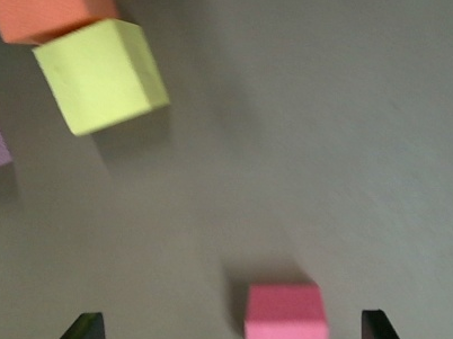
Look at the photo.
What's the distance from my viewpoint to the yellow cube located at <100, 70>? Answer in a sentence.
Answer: Seen from the camera, the yellow cube located at <100, 70> lies at a depth of 0.285 m.
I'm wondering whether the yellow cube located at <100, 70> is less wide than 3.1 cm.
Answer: no
